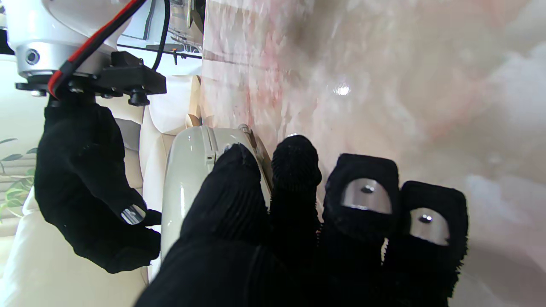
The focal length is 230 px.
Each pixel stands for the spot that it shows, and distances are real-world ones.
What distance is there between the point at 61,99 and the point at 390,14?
0.248m

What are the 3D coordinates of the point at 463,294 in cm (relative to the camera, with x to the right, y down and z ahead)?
(8.0, 5.9, 9.9)

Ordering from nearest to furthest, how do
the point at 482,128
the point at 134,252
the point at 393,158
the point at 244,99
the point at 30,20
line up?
the point at 482,128
the point at 393,158
the point at 30,20
the point at 134,252
the point at 244,99

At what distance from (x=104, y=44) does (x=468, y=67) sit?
0.816 feet

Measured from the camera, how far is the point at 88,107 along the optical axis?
0.641ft

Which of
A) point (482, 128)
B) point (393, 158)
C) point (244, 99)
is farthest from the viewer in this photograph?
point (244, 99)

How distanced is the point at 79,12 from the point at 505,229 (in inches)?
11.39

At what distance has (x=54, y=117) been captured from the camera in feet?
0.612

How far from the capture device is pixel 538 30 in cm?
7.7

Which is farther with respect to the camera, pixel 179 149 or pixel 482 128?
pixel 179 149

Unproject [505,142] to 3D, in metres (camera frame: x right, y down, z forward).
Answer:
(0.086, -0.006, 0.086)

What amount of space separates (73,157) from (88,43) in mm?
90

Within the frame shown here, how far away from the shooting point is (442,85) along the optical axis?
0.344 ft

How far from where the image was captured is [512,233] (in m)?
0.084

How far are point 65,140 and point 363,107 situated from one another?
22.1cm

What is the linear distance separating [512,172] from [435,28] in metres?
0.071

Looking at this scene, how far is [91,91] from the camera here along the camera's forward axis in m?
0.199

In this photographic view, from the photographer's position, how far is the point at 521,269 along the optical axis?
0.269ft

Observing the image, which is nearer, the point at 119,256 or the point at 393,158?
the point at 393,158

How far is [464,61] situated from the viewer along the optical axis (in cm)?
9.7

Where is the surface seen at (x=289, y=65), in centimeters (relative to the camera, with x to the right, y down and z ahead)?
(1.3, -9.1, 23.1)

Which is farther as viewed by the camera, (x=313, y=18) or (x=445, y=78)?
(x=313, y=18)

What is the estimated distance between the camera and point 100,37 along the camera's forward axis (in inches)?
7.26
